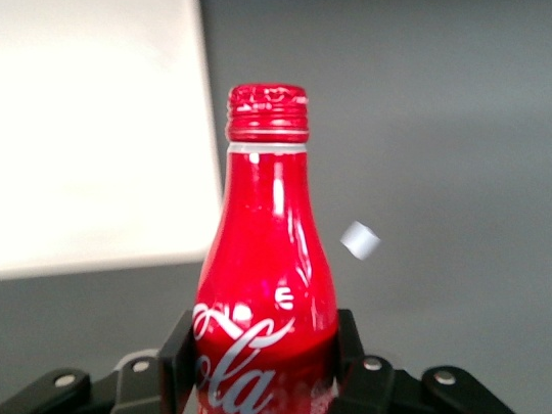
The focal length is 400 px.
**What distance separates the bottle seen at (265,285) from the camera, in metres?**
0.12 m.

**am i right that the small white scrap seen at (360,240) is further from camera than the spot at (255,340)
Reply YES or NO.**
YES.

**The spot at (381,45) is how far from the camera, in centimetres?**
35 cm.

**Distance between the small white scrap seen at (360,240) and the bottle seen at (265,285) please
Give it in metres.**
0.29 m.

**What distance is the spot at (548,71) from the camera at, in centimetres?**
36 cm.

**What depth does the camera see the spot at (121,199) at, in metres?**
0.37 m.

